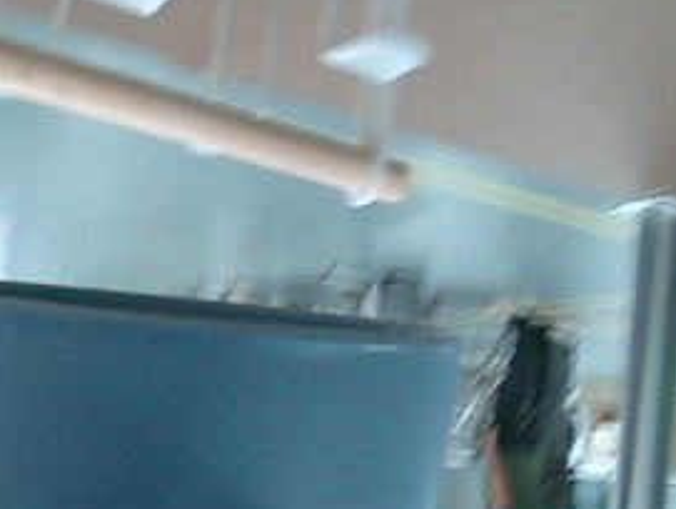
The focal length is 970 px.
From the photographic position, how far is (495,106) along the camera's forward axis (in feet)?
2.406

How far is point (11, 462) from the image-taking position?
0.311 feet

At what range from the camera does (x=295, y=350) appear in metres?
0.097

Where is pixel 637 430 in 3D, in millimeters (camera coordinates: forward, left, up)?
(898, -266, -159)

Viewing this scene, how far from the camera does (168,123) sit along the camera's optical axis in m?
0.296

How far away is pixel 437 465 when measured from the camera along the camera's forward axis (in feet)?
0.382

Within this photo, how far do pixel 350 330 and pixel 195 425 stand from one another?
0.020 meters

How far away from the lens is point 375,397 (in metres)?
0.104

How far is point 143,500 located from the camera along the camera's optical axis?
95 mm

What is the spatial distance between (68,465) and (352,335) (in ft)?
0.106

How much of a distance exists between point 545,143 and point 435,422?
0.708 metres

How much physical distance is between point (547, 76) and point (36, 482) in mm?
623

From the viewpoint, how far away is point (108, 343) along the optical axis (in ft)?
0.303

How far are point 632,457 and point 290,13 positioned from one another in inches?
20.76

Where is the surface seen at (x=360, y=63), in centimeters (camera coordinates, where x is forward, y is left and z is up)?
(27.2, -0.5, 5.1)

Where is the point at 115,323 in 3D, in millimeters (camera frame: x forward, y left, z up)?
(92, 22, -7)

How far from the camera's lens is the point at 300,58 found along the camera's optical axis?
2.227 feet
